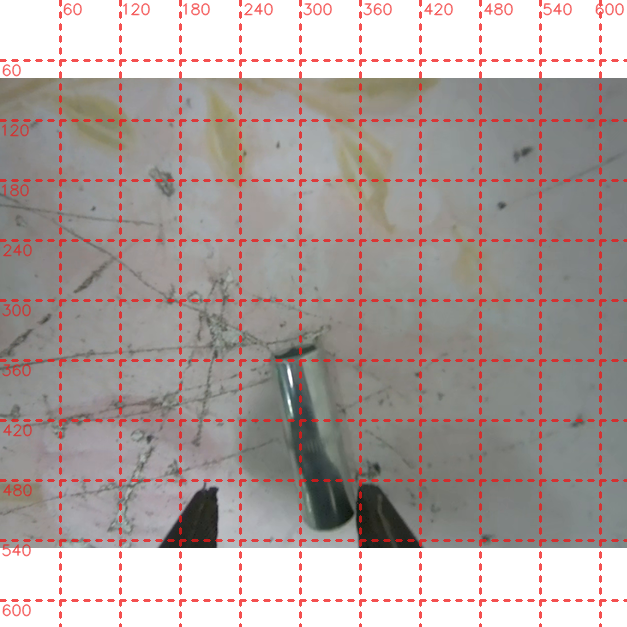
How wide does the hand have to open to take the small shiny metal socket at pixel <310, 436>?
1.7cm
